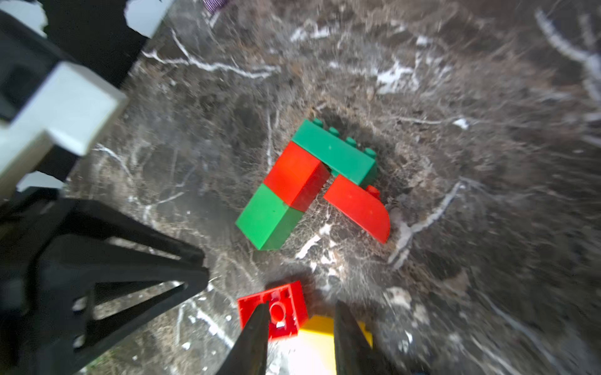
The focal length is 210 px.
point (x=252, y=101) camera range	0.234 meters
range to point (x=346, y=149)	0.147 meters
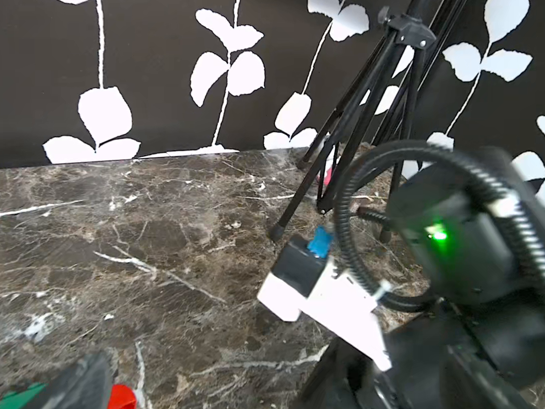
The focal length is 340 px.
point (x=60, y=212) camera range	0.447 meters
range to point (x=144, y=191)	0.517 meters
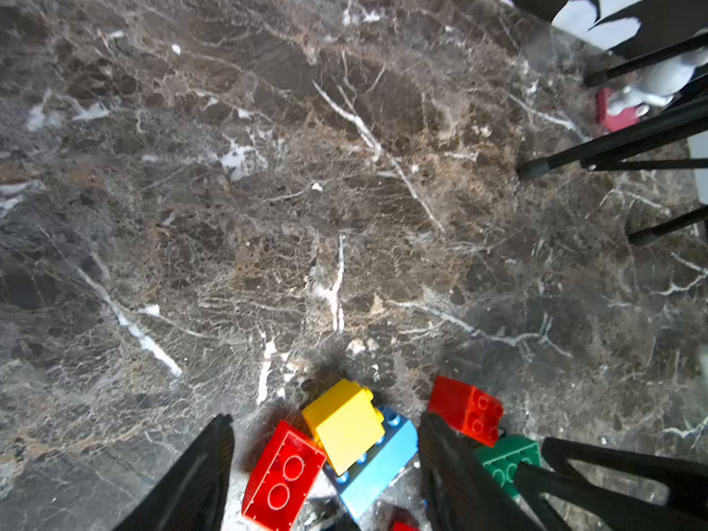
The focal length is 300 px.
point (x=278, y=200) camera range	0.220 meters
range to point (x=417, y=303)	0.266 meters
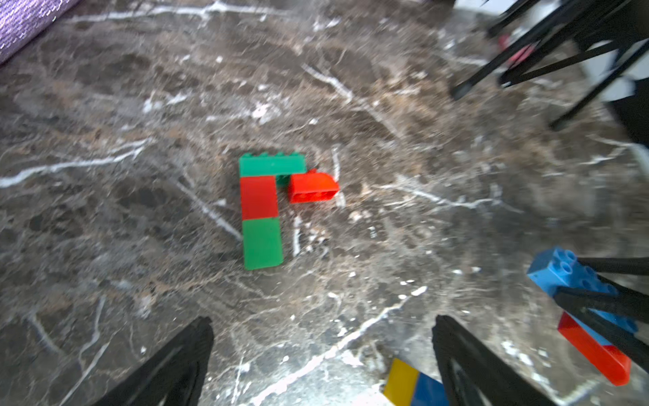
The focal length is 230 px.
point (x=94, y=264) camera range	0.190 meters
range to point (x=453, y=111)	0.355 meters
